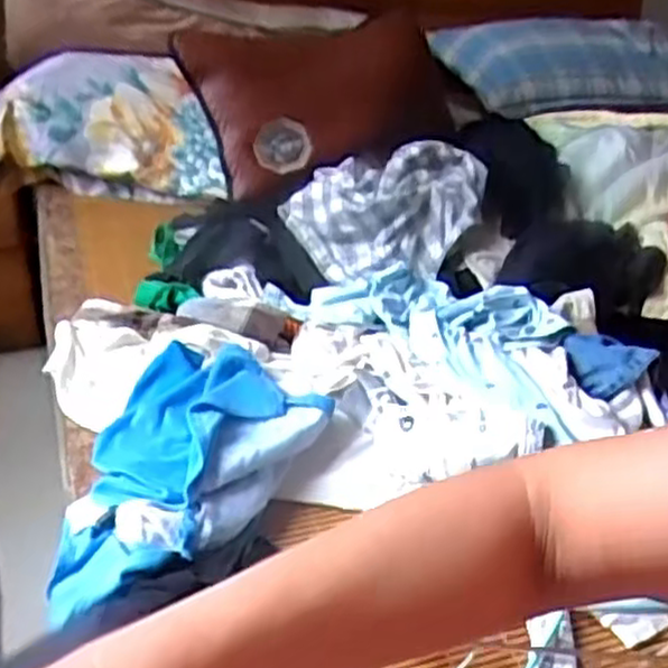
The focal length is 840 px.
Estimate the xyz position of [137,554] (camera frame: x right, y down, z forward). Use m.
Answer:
(-0.159, 0.178, 0.690)

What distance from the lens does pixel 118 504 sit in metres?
0.750

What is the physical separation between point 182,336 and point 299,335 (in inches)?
5.08

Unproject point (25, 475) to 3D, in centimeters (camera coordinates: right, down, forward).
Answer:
(-52.8, 24.2, 146.0)

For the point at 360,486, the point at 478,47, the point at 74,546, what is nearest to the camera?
the point at 74,546

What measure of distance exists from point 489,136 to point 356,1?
53.5 cm

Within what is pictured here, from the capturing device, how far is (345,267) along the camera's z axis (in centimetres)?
108.0

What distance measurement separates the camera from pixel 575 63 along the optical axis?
69.20 inches

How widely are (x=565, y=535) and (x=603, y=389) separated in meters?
0.535

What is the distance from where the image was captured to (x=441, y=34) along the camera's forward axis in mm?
1894

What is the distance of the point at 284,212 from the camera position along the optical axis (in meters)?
1.053

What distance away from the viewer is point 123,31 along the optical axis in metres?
1.365

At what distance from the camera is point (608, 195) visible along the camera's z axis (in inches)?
46.25

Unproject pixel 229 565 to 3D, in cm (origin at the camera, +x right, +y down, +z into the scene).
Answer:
(-8.7, 19.3, 70.8)

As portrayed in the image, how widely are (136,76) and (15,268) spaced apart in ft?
1.728

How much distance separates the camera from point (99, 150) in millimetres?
1263

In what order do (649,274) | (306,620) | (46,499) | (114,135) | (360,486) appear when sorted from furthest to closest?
(46,499), (114,135), (649,274), (360,486), (306,620)

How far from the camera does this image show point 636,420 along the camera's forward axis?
33.39 inches

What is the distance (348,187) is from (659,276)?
419mm

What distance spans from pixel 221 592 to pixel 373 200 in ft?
2.548

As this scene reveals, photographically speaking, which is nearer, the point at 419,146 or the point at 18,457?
the point at 419,146

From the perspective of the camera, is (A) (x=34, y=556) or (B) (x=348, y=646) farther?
(A) (x=34, y=556)

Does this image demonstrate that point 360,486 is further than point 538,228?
No
